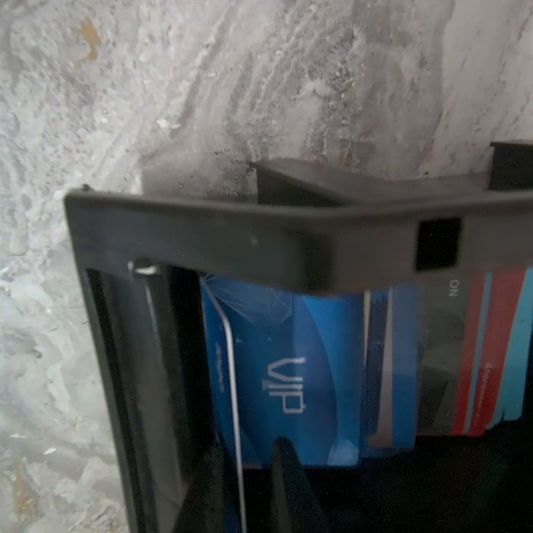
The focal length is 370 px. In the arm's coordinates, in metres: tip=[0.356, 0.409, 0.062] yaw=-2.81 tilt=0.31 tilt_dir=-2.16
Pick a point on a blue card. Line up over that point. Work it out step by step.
Blue card: pixel (285, 384)
Spot straight below the gripper: (211, 361)
Gap right in the image ≈ 0.021 m
Gap up in the image ≈ 0.000 m
Image right, in the arm's axes = (cos(yaw), sin(yaw)) = (cos(-2.81), sin(-2.81)) = (-0.946, -0.326)
Image up, in the arm's axes = (-sin(yaw), cos(yaw)) = (0.326, -0.946)
Move = gap right × image right + gap up × image up = 0.021 × (-0.946, -0.326) + 0.000 × (0.326, -0.946) = (-0.020, -0.007) m
Target = tip + move = (0.356, 0.409) + (-0.020, -0.007) = (0.336, 0.402) m
Length of the move = √((-0.020)² + (-0.007)²) = 0.021 m
Lined up before the move (within 0.02 m)? 0.021 ≥ 0.02, so no
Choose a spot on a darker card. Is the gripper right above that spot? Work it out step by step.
Darker card: pixel (446, 328)
Spot straight below the gripper: (211, 361)
Gap right in the image ≈ 0.080 m
Gap up in the image ≈ 0.014 m
Image right, in the arm's axes = (cos(yaw), sin(yaw)) = (cos(-2.81), sin(-2.81)) = (-0.946, -0.326)
Image up, in the arm's axes = (-sin(yaw), cos(yaw)) = (0.326, -0.946)
Move = gap right × image right + gap up × image up = 0.080 × (-0.946, -0.326) + 0.014 × (0.326, -0.946) = (-0.071, -0.039) m
Target = tip + move = (0.356, 0.409) + (-0.071, -0.039) = (0.285, 0.370) m
Length of the move = √((-0.071)² + (-0.039)²) = 0.081 m
Lined up (within 0.02 m)? 0.081 ≥ 0.02, so no
